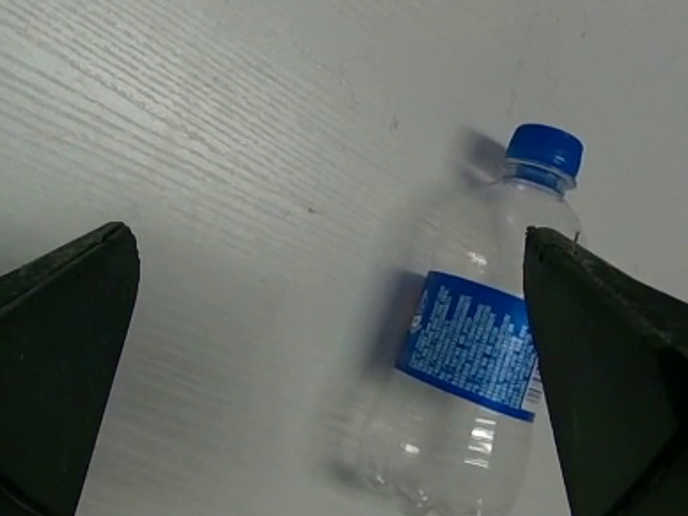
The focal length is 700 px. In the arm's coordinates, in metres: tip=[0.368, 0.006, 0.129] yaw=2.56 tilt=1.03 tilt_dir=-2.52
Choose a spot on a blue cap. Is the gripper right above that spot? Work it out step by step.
Blue cap: at (548, 148)
Going straight down, the gripper lands at: (173, 222)
Gap right in the picture ≈ 0.135 m
Gap up in the picture ≈ 0.029 m
Picture right, in the arm's axes = (cos(yaw), sin(yaw)) = (cos(2.56), sin(2.56)) = (-0.836, 0.549)
Picture up, in the arm's axes = (-sin(yaw), cos(yaw)) = (-0.549, -0.836)
Move = gap right × picture right + gap up × picture up = 0.135 × (-0.836, 0.549) + 0.029 × (-0.549, -0.836) = (-0.129, 0.050) m
New position = tip + move = (0.368, 0.006) + (-0.129, 0.050) = (0.239, 0.056) m
Distance to move = √((-0.129)² + 0.050²) = 0.138 m
Lined up (within 0.02 m)? 0.138 ≥ 0.02, so no
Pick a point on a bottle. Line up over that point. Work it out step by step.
Bottle: at (445, 437)
Going straight down, the gripper lands at: (173, 222)
Gap right in the picture ≈ 0.087 m
Gap up in the picture ≈ -0.077 m
Picture right, in the arm's axes = (cos(yaw), sin(yaw)) = (cos(2.56), sin(2.56)) = (-0.836, 0.549)
Picture up, in the arm's axes = (-sin(yaw), cos(yaw)) = (-0.549, -0.836)
Move = gap right × picture right + gap up × picture up = 0.087 × (-0.836, 0.549) + (-0.077) × (-0.549, -0.836) = (-0.030, 0.112) m
New position = tip + move = (0.368, 0.006) + (-0.030, 0.112) = (0.338, 0.118) m
Distance to move = √((-0.030)² + 0.112²) = 0.116 m
Lined up before moving (within 0.02 m)? 0.116 ≥ 0.02, so no
